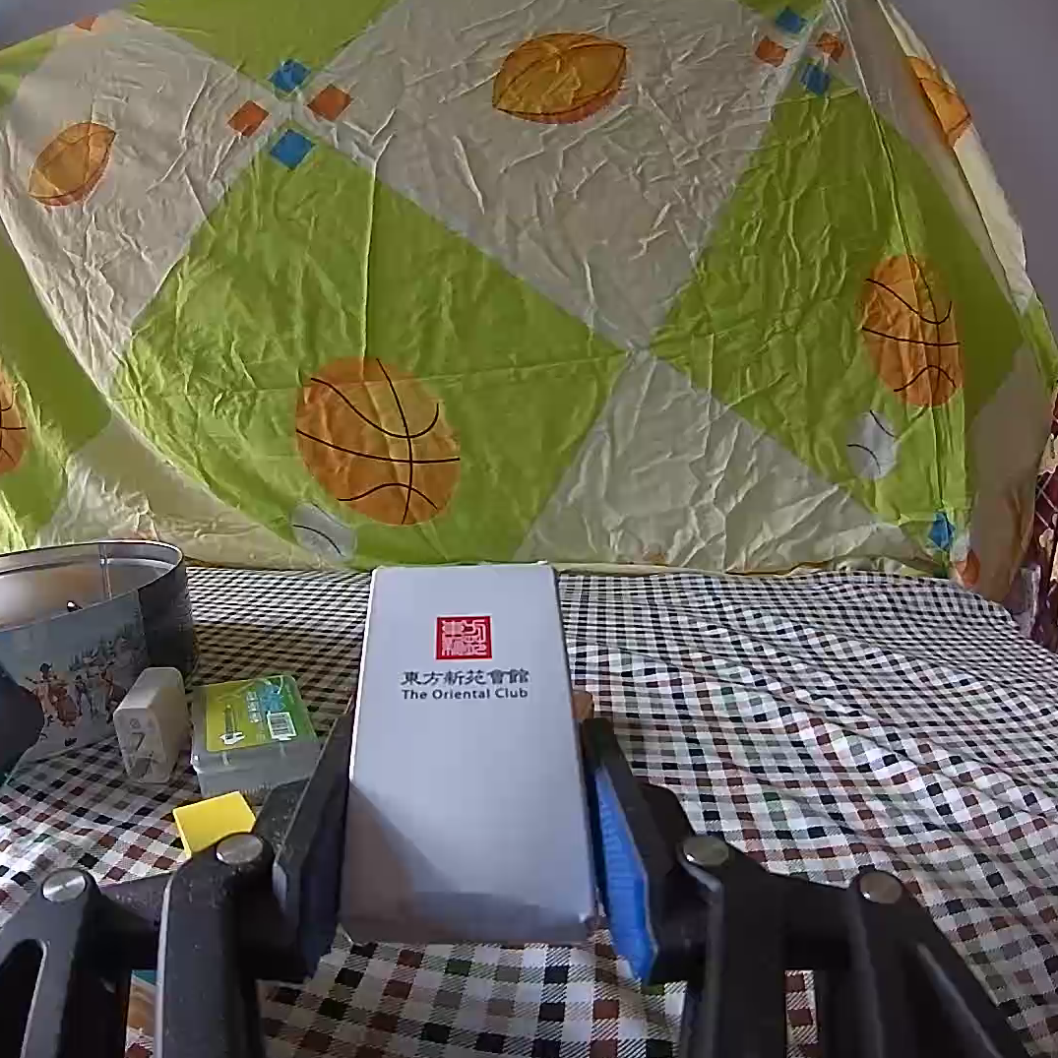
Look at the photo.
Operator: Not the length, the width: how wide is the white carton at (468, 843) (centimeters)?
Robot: Around 3.9 cm across.
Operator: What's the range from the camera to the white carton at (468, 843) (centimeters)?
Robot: Its depth is about 8.9 cm.
